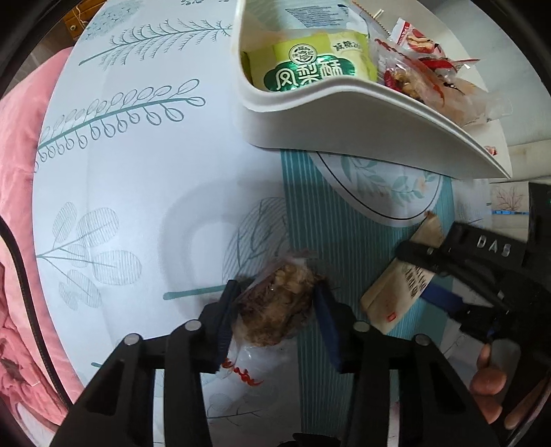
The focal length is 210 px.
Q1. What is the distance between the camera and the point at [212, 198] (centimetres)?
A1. roughly 12.1 centimetres

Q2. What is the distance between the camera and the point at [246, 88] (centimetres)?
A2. roughly 6.1 centimetres

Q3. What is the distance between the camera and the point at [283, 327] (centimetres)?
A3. roughly 11.1 centimetres

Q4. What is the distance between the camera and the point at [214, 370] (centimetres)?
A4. roughly 6.5 centimetres

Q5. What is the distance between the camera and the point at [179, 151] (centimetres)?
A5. roughly 11.4 centimetres

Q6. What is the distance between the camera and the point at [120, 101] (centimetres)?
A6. roughly 9.9 centimetres

